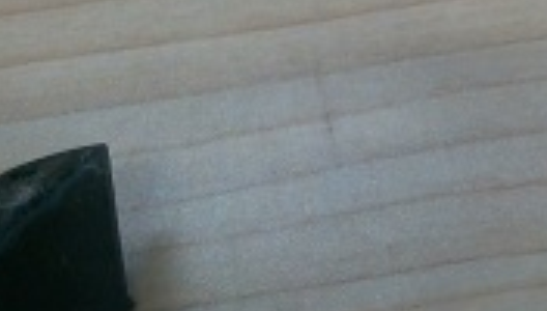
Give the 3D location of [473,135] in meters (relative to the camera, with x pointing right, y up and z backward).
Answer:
(0.032, 0.003, -0.103)

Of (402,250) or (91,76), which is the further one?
(91,76)

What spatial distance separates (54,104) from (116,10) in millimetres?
20

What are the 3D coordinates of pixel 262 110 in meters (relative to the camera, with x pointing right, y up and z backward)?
(-0.001, 0.007, -0.110)

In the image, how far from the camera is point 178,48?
11.8 centimetres

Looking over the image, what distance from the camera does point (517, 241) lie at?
3.73 inches

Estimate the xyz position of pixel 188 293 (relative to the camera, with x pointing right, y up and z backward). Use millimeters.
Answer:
(-12, -20, -100)

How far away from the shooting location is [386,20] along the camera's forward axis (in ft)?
0.374

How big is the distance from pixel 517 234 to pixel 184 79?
5.9cm

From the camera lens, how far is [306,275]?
0.098 meters

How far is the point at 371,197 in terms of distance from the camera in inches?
3.99

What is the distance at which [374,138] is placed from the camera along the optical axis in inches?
4.15

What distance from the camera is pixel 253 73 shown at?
11.3 cm

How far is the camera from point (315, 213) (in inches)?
4.00

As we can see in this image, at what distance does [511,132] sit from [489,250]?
20 millimetres

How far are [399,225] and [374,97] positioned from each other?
0.022 metres

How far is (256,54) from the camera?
115 mm
